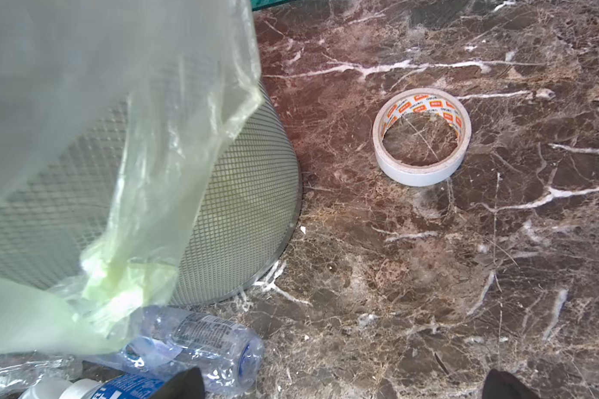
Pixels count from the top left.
(1) Pick the item nearer the photo's right edge: the white cap located at (74,393) or the tape roll?
Solution: The tape roll.
(2) If a hook dragged the tape roll horizontally until it lined up with the picture's centre, would it move left or right?
Solution: Left.
